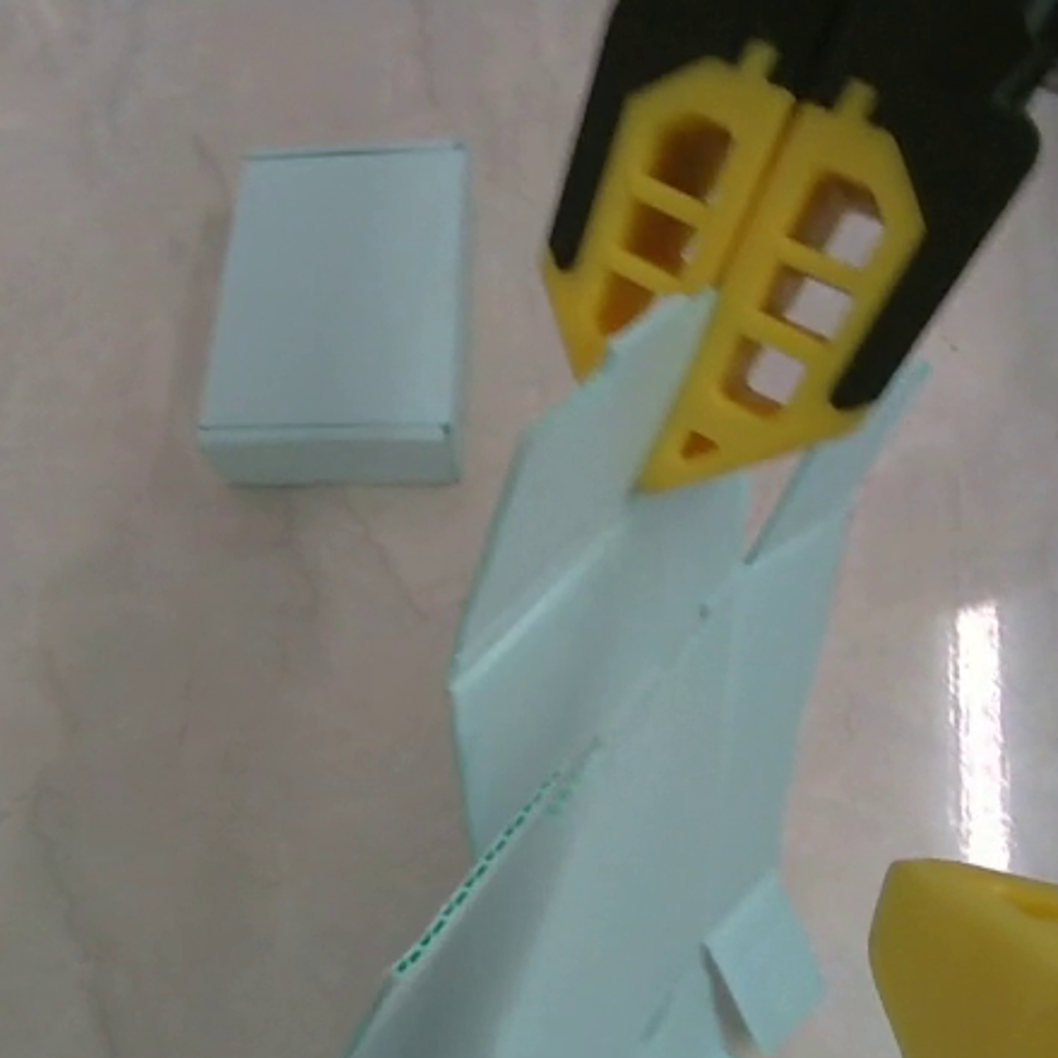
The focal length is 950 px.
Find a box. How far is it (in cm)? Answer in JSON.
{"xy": [342, 321], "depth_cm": 38.9}
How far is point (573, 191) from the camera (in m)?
0.133
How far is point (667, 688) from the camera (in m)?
0.187
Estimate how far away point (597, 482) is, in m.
0.131
